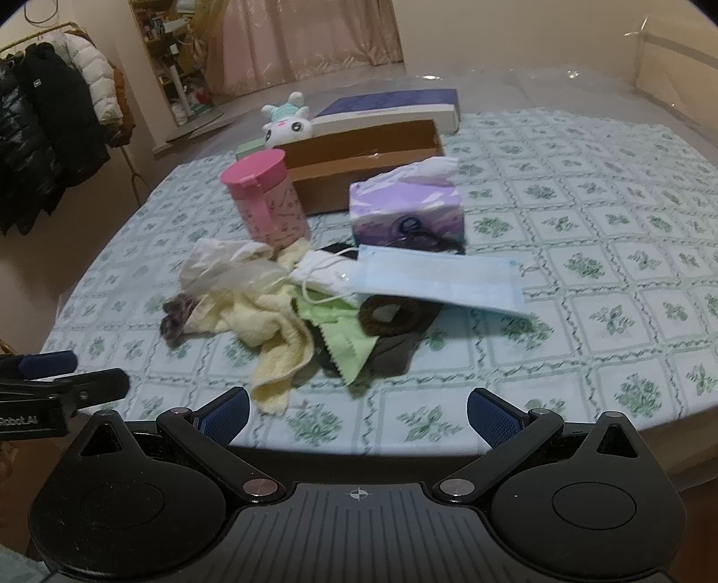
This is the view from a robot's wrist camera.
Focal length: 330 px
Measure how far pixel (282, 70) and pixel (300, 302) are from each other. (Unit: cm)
227.5 centimetres
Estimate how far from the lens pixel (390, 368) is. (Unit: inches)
11.8 inches
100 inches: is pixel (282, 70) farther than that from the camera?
nope
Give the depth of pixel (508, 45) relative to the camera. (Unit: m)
1.040 metres
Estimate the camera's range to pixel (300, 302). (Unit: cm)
34.3 centimetres
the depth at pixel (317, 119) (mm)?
737 millimetres
